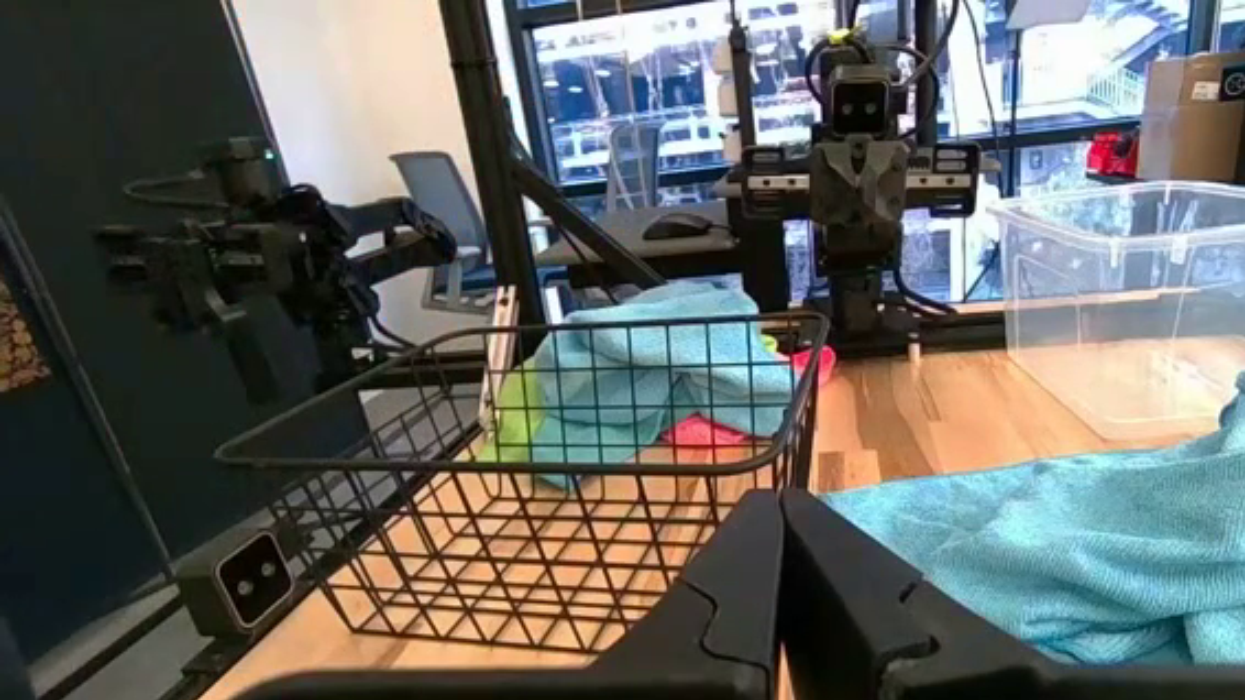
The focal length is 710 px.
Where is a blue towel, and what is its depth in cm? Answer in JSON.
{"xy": [627, 377], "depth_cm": 58.9}
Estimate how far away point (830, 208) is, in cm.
54.0
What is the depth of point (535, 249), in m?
0.846
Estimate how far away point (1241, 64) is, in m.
2.010
